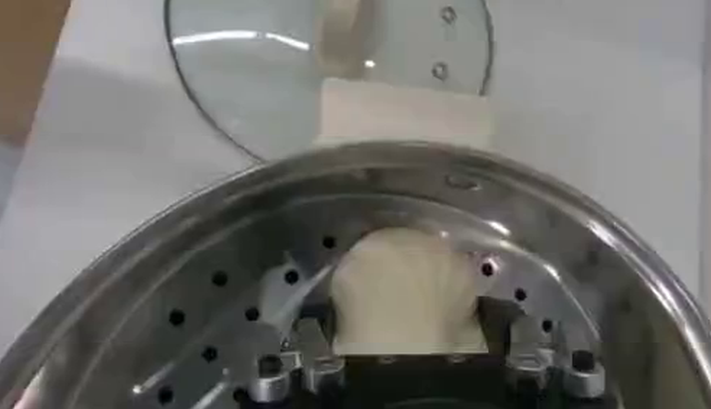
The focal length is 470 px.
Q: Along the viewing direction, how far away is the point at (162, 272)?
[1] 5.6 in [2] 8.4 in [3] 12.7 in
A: 2
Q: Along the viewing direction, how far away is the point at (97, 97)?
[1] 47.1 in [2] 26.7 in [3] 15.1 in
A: 3
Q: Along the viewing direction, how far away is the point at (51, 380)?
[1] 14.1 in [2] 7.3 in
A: 2
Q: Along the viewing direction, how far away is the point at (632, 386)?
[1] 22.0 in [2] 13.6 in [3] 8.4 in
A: 3
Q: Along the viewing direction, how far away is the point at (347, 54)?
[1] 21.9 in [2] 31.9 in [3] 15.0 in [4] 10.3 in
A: 3
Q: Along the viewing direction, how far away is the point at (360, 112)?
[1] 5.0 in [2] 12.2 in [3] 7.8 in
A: 3
